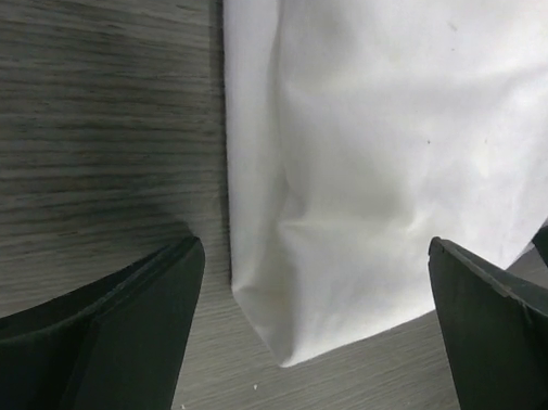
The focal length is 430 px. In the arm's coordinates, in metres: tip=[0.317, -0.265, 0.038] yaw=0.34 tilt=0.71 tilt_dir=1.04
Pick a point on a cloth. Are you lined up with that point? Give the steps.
Cloth: pixel (427, 84)
Where the gripper would land if it went straight down: (313, 246)
Error right in the image ≈ 0.048 m
Error up in the image ≈ 0.051 m
Image right, in the arm's axes = (cos(yaw), sin(yaw)) = (cos(0.34), sin(0.34)) = (0.943, 0.333)
Image up, in the arm's axes = (-sin(yaw), cos(yaw)) = (-0.333, 0.943)
Move = error right · image right + error up · image up = 0.048 · (0.943, 0.333) + 0.051 · (-0.333, 0.943) = (0.028, 0.064) m
Target = tip + move = (0.317, -0.265) + (0.028, 0.064) = (0.345, -0.201) m
Length of the move = √(0.028² + 0.064²) = 0.070 m
Lined up (within 0.02 m)? 0.070 ≥ 0.02, so no
